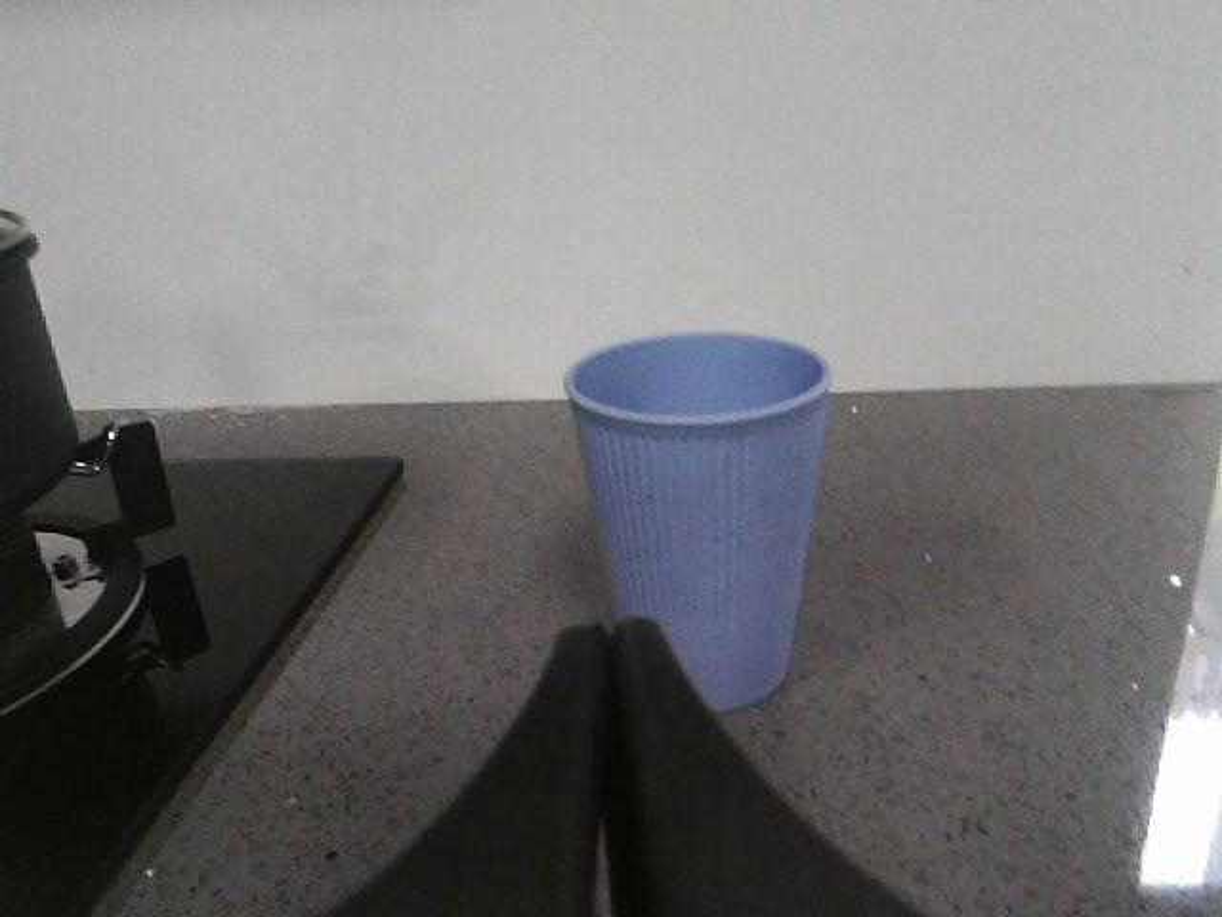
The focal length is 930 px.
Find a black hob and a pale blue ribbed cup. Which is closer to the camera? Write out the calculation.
Black hob: pixel (90, 768), depth ≈ 28.6 cm
Pale blue ribbed cup: pixel (697, 425), depth ≈ 24.9 cm
Depths: 24.9 < 28.6
Closer to the camera: pale blue ribbed cup
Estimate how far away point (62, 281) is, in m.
0.572
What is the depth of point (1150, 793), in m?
0.262
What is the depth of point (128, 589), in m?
0.369
